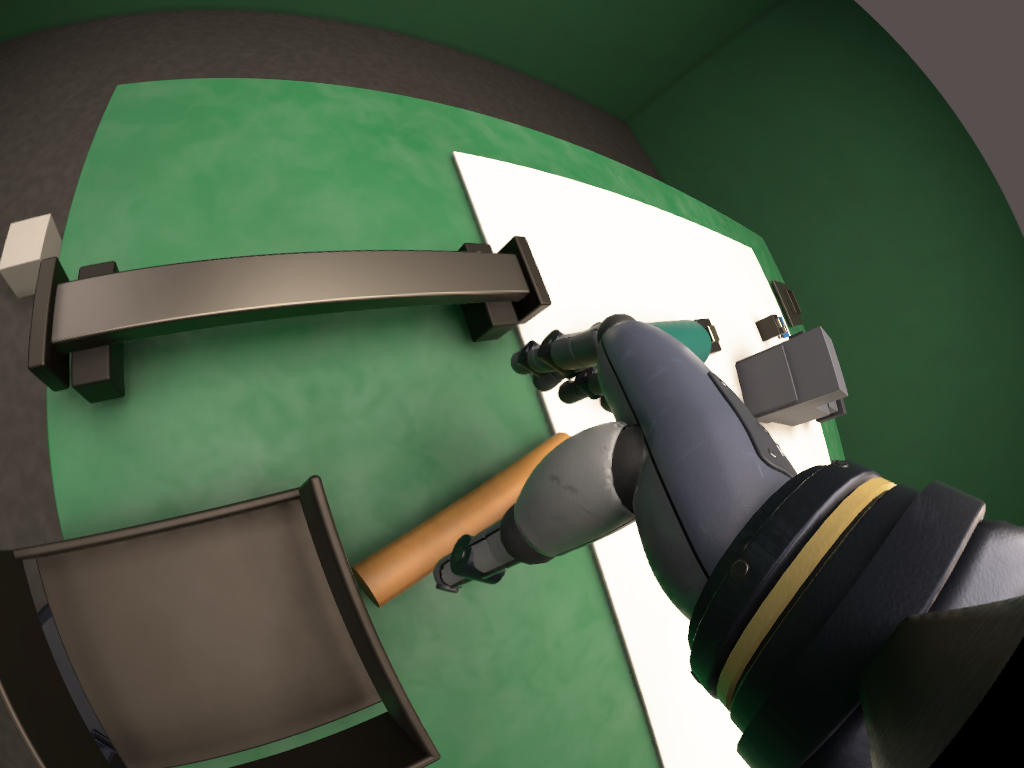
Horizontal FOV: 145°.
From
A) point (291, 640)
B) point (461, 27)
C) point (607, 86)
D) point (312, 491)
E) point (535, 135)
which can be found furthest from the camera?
point (607, 86)

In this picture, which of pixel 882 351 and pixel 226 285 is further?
pixel 882 351

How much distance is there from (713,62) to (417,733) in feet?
12.646

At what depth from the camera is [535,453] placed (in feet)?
0.923

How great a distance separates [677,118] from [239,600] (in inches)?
146.99

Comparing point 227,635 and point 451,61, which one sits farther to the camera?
point 451,61

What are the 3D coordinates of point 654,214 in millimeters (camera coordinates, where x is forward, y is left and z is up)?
(599, -235, 280)

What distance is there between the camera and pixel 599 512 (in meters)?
0.097

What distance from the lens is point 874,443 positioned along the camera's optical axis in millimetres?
1969

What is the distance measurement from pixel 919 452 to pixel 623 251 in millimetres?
2927

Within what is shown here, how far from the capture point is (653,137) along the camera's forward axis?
2877 millimetres

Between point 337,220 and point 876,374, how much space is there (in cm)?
305.2

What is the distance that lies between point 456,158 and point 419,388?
0.815 feet

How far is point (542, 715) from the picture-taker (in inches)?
9.08

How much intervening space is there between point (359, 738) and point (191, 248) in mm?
299

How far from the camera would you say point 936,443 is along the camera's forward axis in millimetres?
1587

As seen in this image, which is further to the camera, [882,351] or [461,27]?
[882,351]

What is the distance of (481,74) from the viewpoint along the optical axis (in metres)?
1.926

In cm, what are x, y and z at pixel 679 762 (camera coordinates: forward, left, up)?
(27.2, -18.1, -40.8)

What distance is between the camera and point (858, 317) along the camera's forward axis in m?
1.974

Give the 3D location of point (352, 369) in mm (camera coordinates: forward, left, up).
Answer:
(245, 102, 9)

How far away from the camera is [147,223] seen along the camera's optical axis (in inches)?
7.05

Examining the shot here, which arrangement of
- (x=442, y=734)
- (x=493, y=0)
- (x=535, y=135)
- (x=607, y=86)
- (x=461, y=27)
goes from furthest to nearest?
(x=607, y=86)
(x=461, y=27)
(x=493, y=0)
(x=535, y=135)
(x=442, y=734)
